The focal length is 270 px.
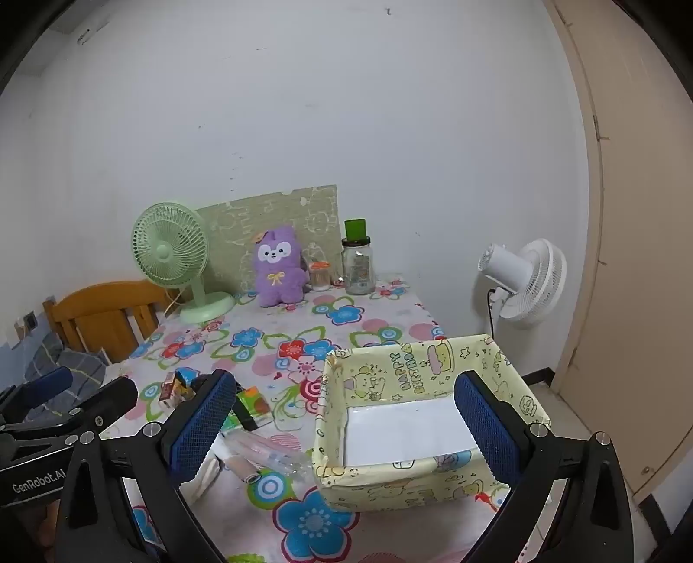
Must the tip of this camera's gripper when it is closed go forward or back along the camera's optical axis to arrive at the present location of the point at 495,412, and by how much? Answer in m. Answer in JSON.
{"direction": "back", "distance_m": 0.057}

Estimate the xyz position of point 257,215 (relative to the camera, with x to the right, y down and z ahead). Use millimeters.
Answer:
(-252, -234, 717)

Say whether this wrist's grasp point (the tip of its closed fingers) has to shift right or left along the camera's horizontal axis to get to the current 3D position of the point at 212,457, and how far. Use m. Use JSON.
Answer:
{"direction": "left", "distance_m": 0.152}

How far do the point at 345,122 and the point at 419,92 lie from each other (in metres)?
0.252

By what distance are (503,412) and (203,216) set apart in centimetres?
83.8

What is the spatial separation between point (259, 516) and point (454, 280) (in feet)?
2.734

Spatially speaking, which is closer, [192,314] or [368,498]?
[368,498]

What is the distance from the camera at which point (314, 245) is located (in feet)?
2.507

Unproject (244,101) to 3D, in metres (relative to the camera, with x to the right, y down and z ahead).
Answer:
(-0.288, -0.563, 0.578)

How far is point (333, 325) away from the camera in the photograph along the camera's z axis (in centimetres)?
54.6

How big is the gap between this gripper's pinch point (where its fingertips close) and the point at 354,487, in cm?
10.6

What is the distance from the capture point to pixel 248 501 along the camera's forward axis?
20.8cm

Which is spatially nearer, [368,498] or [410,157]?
[368,498]

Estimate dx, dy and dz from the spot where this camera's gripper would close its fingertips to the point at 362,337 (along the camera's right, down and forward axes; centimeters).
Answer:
(3.3, 3.8, 36.6)

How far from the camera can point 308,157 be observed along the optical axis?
666 millimetres

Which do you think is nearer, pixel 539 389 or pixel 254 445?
pixel 254 445

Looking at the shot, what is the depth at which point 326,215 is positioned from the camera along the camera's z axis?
2.411 ft

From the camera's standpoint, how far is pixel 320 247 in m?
0.769

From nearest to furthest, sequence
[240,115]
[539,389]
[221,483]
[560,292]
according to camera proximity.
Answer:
[221,483] → [560,292] → [240,115] → [539,389]

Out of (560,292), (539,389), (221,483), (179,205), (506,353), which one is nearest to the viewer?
(221,483)

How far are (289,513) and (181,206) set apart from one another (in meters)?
0.601

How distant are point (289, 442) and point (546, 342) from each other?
1243 mm

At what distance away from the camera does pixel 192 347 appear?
510 mm

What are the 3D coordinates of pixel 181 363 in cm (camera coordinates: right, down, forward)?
(-32.8, 13.4, 45.4)

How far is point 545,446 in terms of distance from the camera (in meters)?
0.051

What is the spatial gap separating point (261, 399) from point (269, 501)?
143 mm

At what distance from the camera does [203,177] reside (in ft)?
2.144
